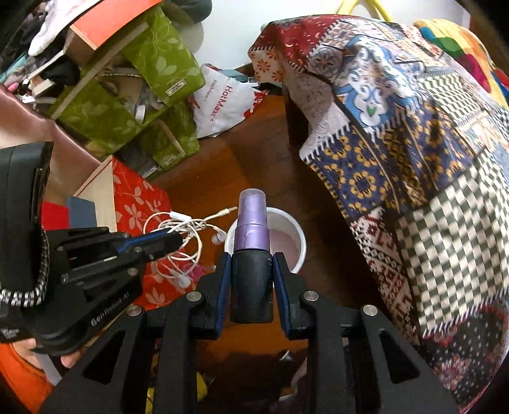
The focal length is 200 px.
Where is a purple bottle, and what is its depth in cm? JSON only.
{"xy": [251, 258], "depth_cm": 10.7}
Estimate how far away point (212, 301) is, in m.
0.08
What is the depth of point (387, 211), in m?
0.24
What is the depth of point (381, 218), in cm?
24.9
